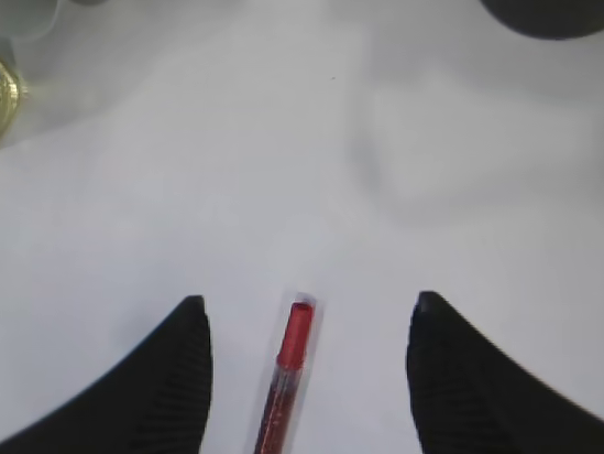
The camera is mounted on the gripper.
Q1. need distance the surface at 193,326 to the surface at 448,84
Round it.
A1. 19 cm

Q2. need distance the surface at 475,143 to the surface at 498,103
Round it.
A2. 2 cm

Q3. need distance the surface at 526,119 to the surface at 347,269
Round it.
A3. 11 cm

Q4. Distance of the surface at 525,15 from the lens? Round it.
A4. 20 cm

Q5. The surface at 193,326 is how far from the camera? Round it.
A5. 10 cm

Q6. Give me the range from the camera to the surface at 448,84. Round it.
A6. 25 cm

